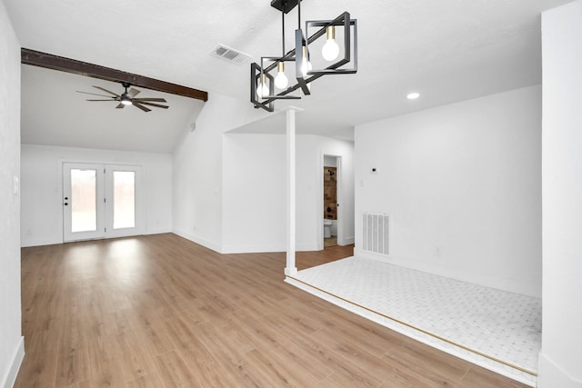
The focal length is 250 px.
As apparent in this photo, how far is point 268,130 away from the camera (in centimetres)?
490

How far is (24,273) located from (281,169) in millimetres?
4602

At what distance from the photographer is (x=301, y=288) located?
330 centimetres

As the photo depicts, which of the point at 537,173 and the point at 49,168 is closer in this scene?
the point at 537,173

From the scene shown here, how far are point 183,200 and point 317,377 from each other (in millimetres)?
6201

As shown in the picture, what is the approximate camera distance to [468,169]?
3.37m

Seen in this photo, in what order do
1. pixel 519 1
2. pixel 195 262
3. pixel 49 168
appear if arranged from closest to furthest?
pixel 519 1 < pixel 195 262 < pixel 49 168

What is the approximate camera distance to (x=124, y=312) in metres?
2.71

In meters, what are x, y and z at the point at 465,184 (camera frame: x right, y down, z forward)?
(2.38, -0.12, 3.40)

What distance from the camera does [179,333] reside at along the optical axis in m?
2.31

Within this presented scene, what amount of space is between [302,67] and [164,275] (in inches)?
150

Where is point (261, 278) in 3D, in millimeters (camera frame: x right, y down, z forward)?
(-436, 1248, 3676)

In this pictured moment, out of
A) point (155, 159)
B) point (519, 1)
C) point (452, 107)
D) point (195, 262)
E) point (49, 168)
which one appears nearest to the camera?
point (519, 1)

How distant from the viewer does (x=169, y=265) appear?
4363 mm

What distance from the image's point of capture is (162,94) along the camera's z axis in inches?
224

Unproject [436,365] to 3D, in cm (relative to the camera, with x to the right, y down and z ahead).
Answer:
(109, 128, 186)

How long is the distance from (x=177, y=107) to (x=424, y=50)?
569 cm

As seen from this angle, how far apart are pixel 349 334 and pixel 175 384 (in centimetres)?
143

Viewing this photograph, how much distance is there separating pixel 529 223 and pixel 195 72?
412 cm

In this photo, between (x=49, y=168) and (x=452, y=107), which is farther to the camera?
(x=49, y=168)

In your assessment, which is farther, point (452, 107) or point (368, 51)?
point (452, 107)

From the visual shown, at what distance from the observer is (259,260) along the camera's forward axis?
459 cm

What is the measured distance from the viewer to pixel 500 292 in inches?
121
